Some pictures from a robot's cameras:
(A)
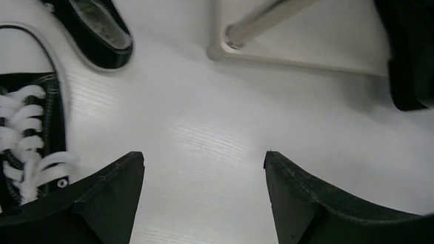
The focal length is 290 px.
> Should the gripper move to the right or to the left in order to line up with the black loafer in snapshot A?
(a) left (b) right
b
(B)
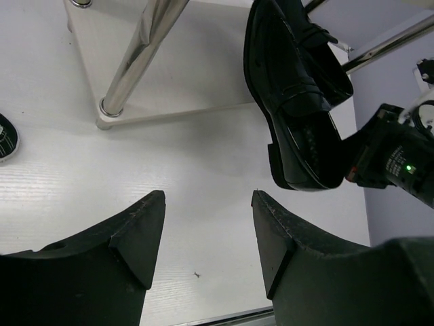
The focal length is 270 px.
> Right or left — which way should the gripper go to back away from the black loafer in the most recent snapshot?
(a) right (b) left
b
